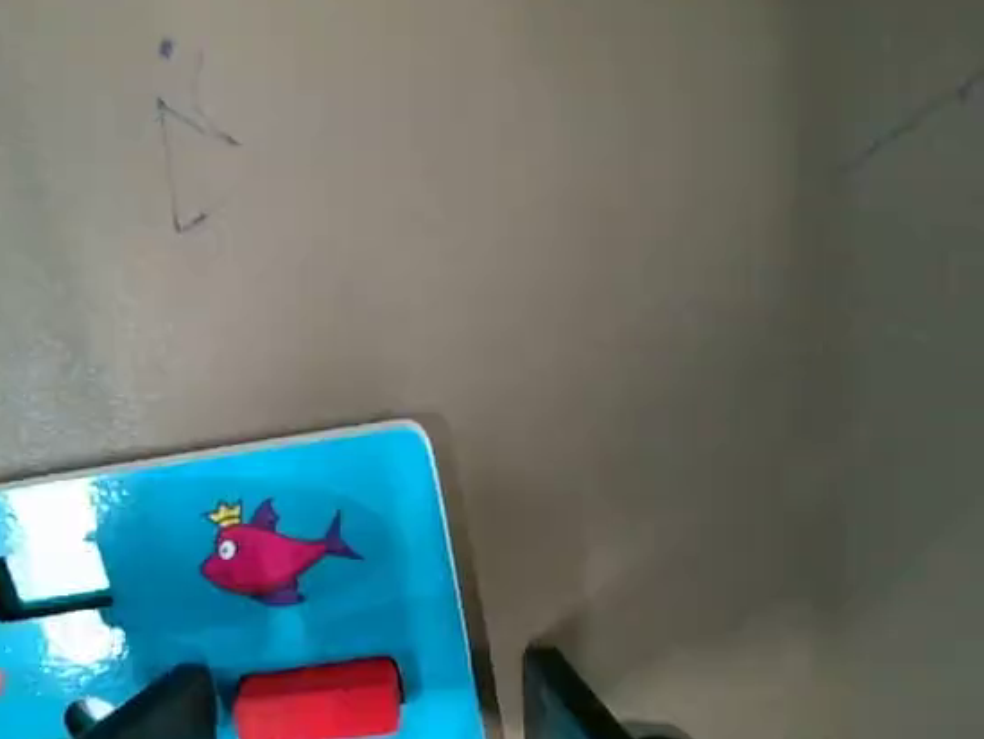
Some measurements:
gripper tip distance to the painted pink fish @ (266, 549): 39mm
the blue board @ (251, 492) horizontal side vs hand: left
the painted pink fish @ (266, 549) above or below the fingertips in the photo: above
